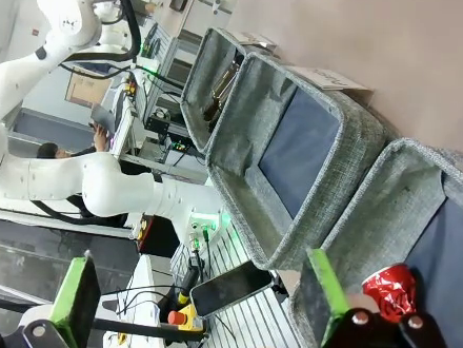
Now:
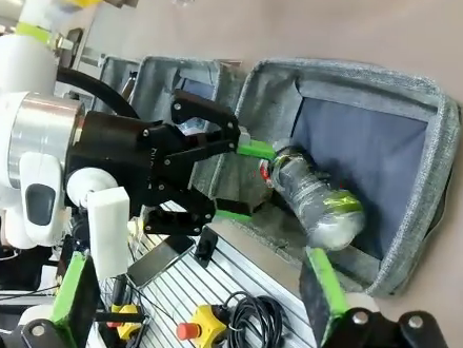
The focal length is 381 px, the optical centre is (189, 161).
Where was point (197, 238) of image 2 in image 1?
[279, 266]
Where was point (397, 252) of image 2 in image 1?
out of view
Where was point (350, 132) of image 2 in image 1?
out of view
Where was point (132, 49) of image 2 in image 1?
[242, 18]
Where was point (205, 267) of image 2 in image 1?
[280, 301]
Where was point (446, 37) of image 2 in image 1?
out of view
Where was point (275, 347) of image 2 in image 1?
out of view
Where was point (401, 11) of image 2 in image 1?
out of view
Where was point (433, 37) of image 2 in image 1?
out of view
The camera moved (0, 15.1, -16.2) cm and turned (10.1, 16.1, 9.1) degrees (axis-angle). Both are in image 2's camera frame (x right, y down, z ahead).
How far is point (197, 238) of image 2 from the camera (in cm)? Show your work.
Same point in image 1: (279, 266)
Lens distortion: small
Without the rotation = (279, 266) rotated by (-10.1, -16.1, -9.1) degrees = (194, 330)
Parallax in y = 330 - 238 = 92 px
Pixels from centre = 330 - 161 = 169 px
Depth = (focal length · move down - pixels from centre · move ahead) / parallax = (381 · 15.1 - 169 · (-16.2)) / 92 = (5753.1 - (-2737.8)) / 92 = 8490.9 / 92 = 92.3 cm
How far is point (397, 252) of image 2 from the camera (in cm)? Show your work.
Same point in image 1: out of view, so can't triangulate
Estimated depth ≈ 30.6 cm
